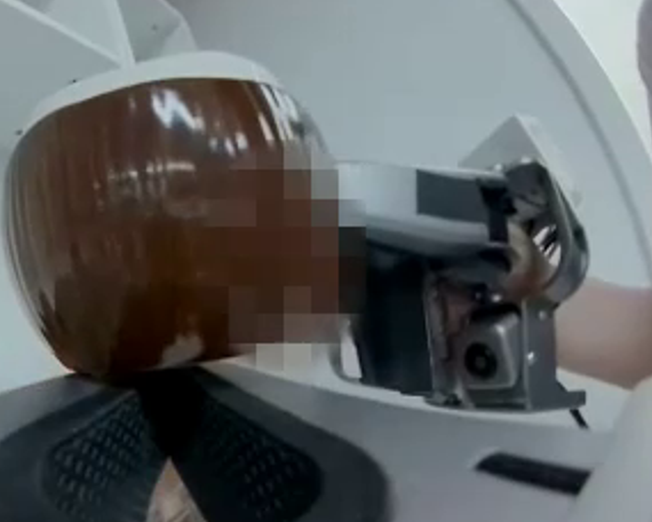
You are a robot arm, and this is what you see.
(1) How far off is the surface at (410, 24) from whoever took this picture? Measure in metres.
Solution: Depth: 0.882 m.
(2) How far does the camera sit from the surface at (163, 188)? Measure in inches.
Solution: Somewhere near 2.8 in.
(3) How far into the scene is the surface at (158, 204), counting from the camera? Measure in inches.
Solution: Its depth is about 2.8 in.
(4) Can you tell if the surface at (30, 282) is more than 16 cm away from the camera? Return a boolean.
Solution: False
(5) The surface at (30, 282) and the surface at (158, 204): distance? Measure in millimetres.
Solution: Roughly 47 mm in a straight line.
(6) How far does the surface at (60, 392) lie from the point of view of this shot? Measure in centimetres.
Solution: It's roughly 7.0 cm from the lens.
